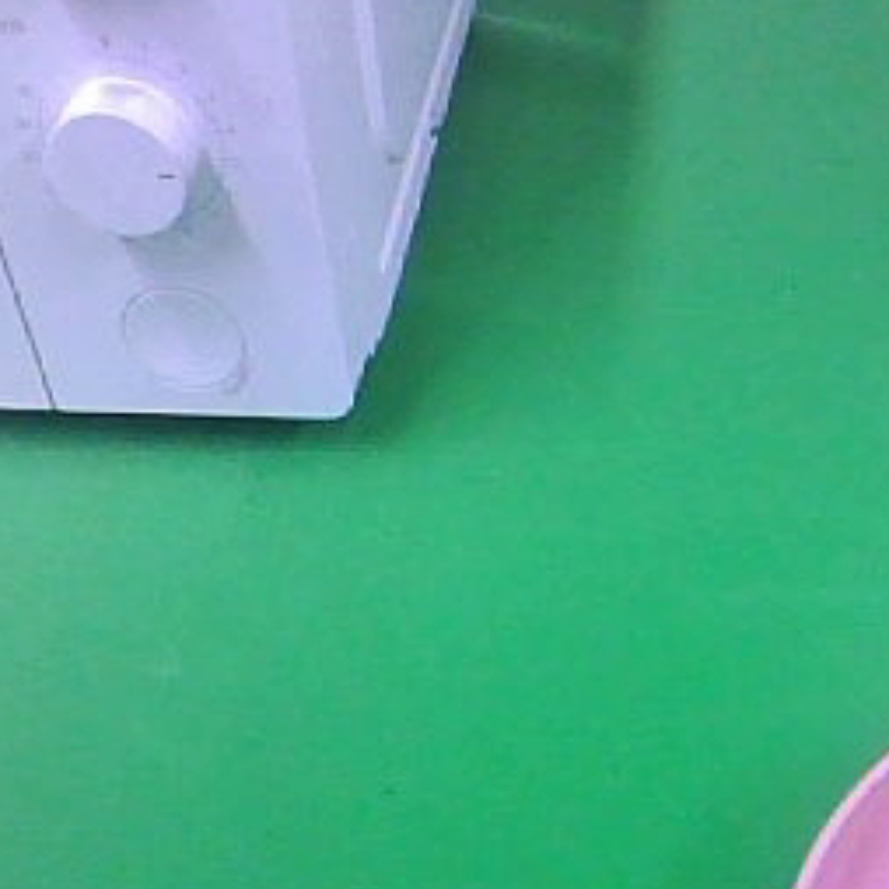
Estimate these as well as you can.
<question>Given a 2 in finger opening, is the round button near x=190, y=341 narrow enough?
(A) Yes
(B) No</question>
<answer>(A) Yes</answer>
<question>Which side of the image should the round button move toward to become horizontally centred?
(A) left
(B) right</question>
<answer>(B) right</answer>
